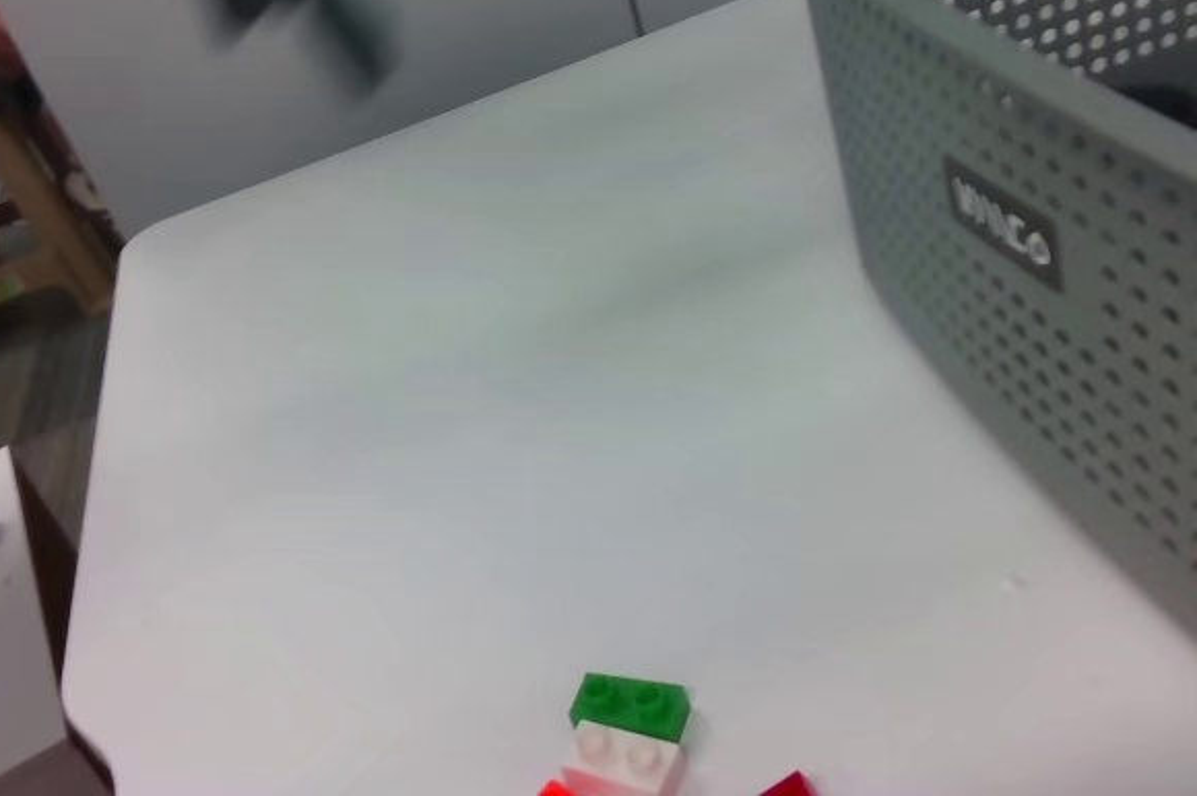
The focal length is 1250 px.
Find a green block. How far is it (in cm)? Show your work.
Pixel: (630, 704)
Edges: (577, 696), (689, 716)
Span in the image = √((689 − 577)² + (716 − 696)²) = 114 px
Actual span ≈ 3.3 cm
Distance from the camera = focal length × actual span ÷ span in the image = 1250 × 3.3 ÷ 114 = 36.2 cm
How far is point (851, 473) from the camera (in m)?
0.411
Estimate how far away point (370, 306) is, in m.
0.600
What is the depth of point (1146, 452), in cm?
30.4
